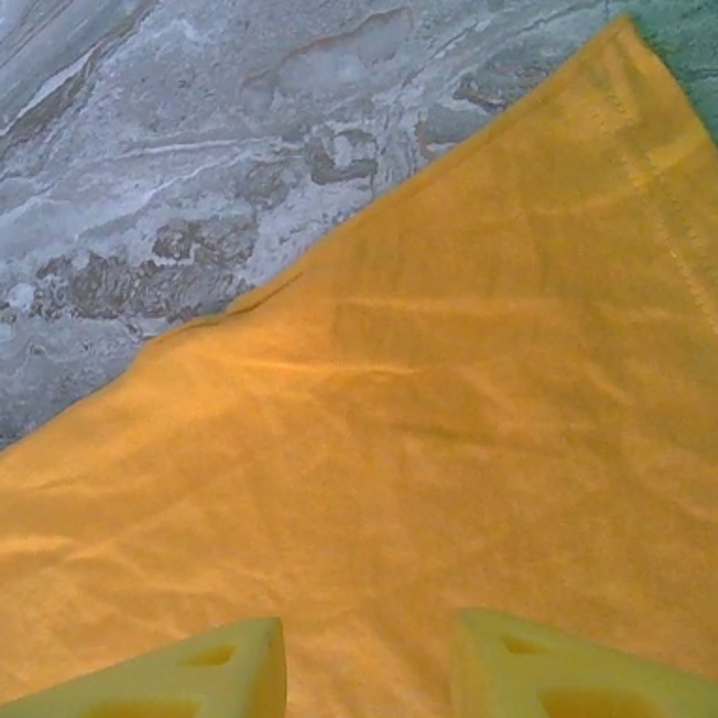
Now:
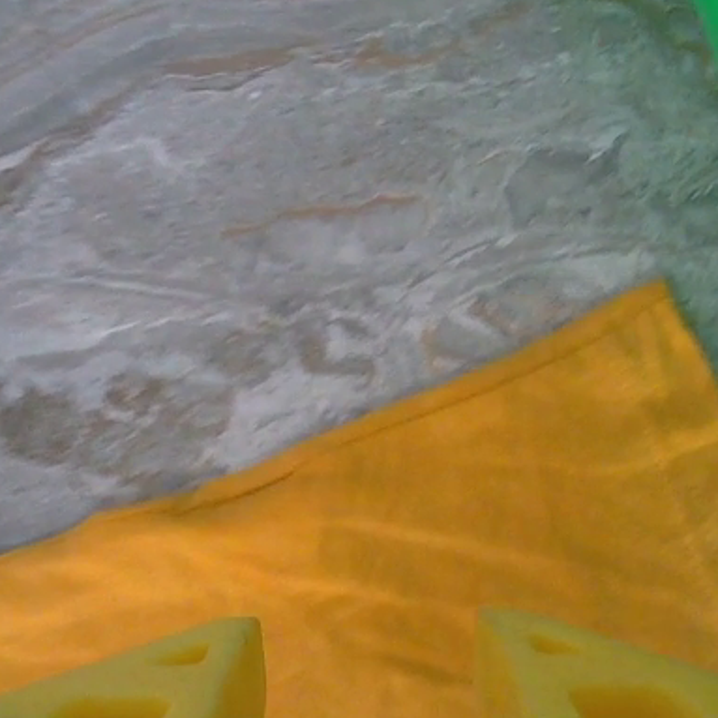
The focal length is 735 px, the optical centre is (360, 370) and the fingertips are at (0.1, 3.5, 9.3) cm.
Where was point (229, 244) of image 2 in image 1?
[248, 91]
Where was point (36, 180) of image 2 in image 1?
[93, 80]
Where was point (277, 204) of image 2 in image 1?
[286, 46]
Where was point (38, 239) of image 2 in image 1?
[96, 128]
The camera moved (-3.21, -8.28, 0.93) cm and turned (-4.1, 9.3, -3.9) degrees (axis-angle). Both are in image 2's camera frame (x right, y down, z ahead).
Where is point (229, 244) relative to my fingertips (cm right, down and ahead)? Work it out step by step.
In image 1: (248, 91)
Lens distortion: small
With the camera's turn undone = (248, 91) rotated by (4.1, -9.3, 3.9) degrees = (139, 5)
Shift in y = 5 - 244 = -239 px
Pixels from centre = 5 - 370 = -365 px
Depth = (focal length * move down - pixels from centre * move ahead) / shift = (735 * (-8.28) - (-365) * 0.93) / (-239) = (-6085.8 - (-339.45)) / (-239) = -5746.35 / (-239) = 24.0 cm
Right of the camera = (x - centre x) * depth / focal length = (229 - 360) * 24.0 / 735 = -4.3 cm
Down from the camera = (y - centre y) * depth / focal length = (244 - 370) * 24.0 / 735 = -4.1 cm
Offset = (right, down, depth) - fingertips = (-4.3, -4.1, 24.0) - (0.1, 3.5, 9.3) = (-4.4, -7.6, 14.7) cm
Between the fingers? no
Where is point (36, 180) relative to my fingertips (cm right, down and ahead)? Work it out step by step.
In image 1: (93, 80)
Lens distortion: small
With the camera's turn undone = (93, 80) rotated by (4.1, -9.3, 3.9) degrees = (-39, -32)
Shift in y = -32 - 180 = -212 px
Pixels from centre = -32 - 370 = -402 px
Depth = (focal length * move down - pixels from centre * move ahead) / shift = (735 * (-8.28) - (-402) * 0.93) / (-212) = (-6085.8 - (-373.86)) / (-212) = -5711.94 / (-212) = 26.9 cm
Right of the camera = (x - centre x) * depth / focal length = (36 - 360) * 26.9 / 735 = -11.9 cm
Down from the camera = (y - centre y) * depth / focal length = (180 - 370) * 26.9 / 735 = -7.0 cm
Offset = (right, down, depth) - fingertips = (-11.9, -7.0, 26.9) - (0.1, 3.5, 9.3) = (-12.0, -10.5, 17.6) cm
Between the fingers? no
